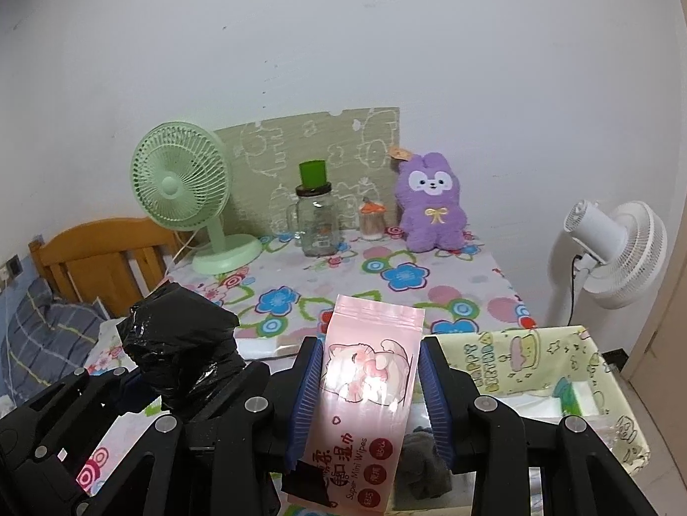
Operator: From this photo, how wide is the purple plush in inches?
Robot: about 4.8 in
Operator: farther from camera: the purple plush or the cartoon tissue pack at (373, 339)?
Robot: the purple plush
